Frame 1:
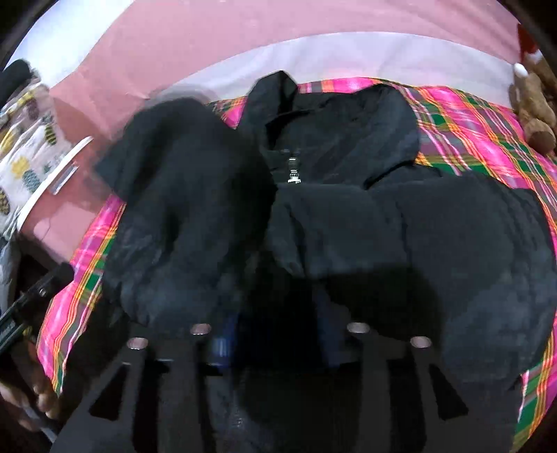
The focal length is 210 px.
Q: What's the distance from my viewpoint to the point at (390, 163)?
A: around 7.5 inches
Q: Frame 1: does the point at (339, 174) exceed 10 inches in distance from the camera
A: no
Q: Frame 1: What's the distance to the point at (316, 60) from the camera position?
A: around 17.8 inches
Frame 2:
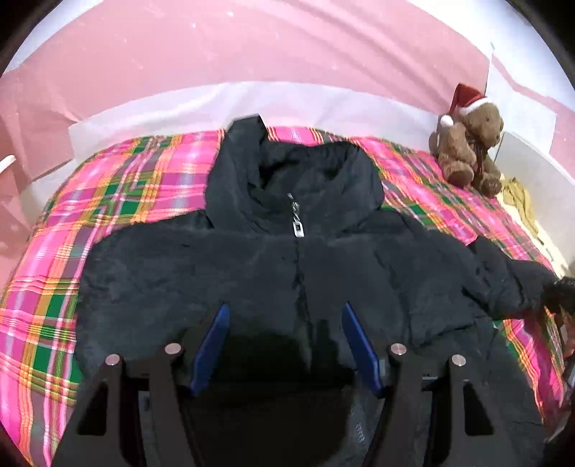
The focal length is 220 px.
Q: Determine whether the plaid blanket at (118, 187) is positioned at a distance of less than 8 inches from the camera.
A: no
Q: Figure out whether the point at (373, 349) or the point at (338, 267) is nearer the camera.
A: the point at (373, 349)
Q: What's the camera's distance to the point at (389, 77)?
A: around 20.2 inches
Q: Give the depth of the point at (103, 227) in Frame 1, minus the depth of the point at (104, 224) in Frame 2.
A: 3.0 inches
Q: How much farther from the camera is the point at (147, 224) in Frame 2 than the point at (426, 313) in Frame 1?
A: 3.6 inches
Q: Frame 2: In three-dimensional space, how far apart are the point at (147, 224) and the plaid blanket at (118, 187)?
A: around 10.3 inches
